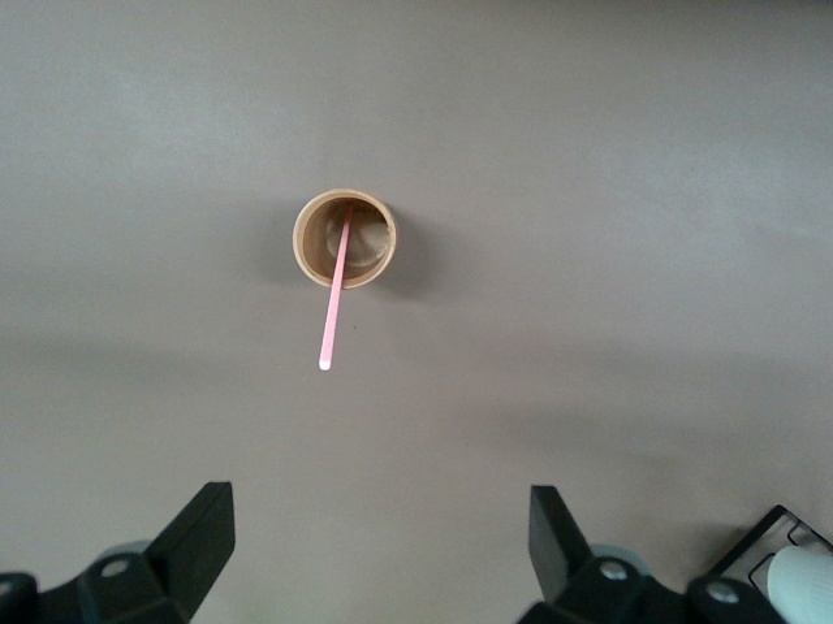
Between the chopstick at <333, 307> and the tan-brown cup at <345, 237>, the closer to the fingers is the chopstick.
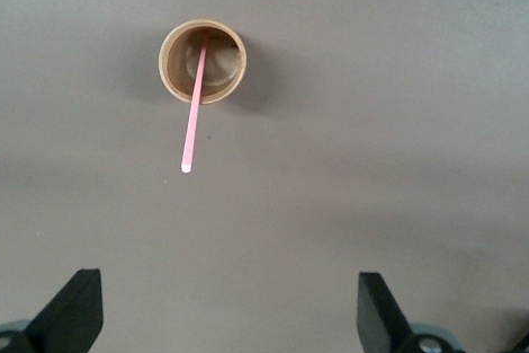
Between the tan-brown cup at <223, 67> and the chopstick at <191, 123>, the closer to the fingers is the chopstick.
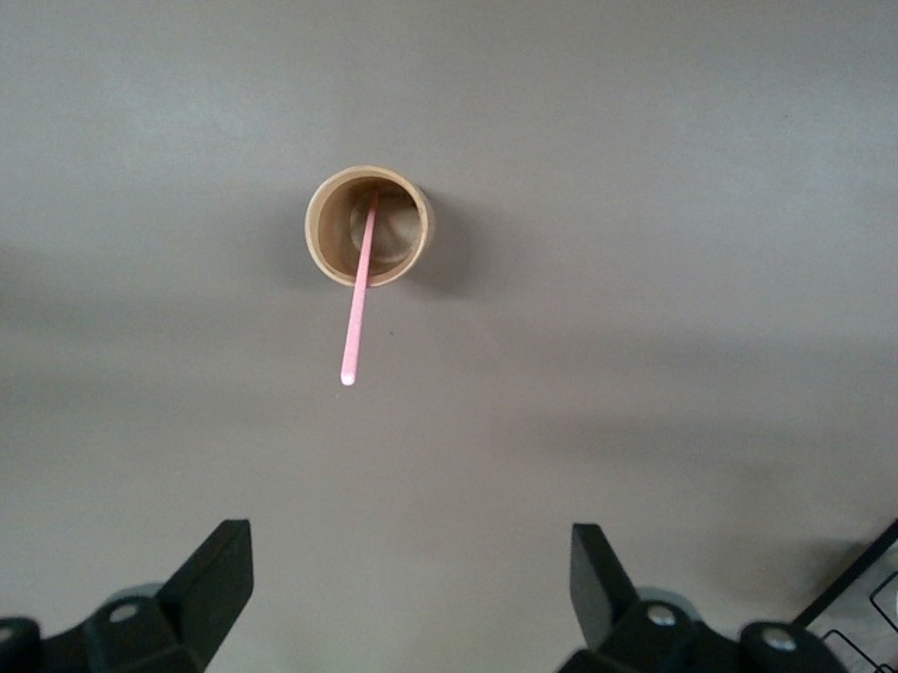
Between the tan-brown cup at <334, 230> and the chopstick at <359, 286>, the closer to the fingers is the chopstick.
